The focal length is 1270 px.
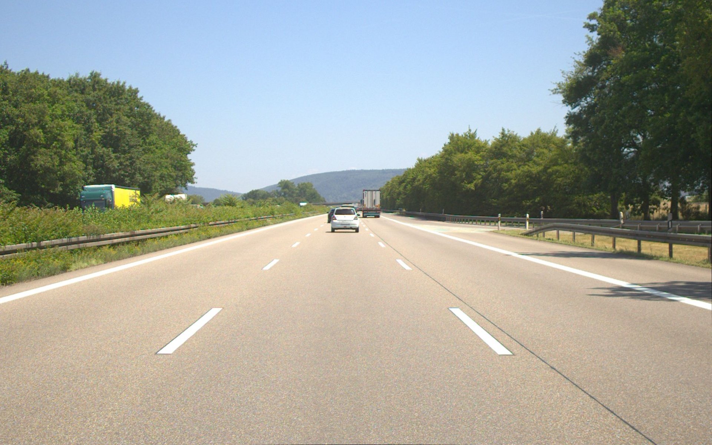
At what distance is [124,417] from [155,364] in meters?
3.17

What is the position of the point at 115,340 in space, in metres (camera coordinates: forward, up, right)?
(14.49, -1.39, -2.72)

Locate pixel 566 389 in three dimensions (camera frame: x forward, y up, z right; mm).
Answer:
(10576, -1421, 1773)

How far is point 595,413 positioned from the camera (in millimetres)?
9408

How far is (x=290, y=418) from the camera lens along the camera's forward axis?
30.3 ft

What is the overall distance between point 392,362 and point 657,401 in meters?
3.21

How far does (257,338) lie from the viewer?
14.8 meters

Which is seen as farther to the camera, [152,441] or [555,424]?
[555,424]

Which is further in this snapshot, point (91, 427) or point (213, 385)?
point (213, 385)

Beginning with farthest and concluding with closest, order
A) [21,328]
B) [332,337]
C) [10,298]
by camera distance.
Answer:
1. [10,298]
2. [21,328]
3. [332,337]

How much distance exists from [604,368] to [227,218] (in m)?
59.1

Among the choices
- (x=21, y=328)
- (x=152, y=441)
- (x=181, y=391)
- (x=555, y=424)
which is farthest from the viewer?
(x=21, y=328)

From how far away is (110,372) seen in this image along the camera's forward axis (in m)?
11.7

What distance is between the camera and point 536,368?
12.1 metres

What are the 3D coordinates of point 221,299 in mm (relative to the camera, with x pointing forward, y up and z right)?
(20727, -1315, -2162)

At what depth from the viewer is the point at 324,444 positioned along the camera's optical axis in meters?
8.26

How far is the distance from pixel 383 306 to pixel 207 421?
35.3 feet

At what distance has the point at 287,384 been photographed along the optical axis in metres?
10.9

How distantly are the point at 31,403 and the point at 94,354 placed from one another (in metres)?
3.32

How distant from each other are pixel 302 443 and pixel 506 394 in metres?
2.68

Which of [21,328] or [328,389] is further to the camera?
[21,328]

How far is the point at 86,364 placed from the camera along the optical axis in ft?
40.2

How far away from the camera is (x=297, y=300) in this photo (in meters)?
20.6
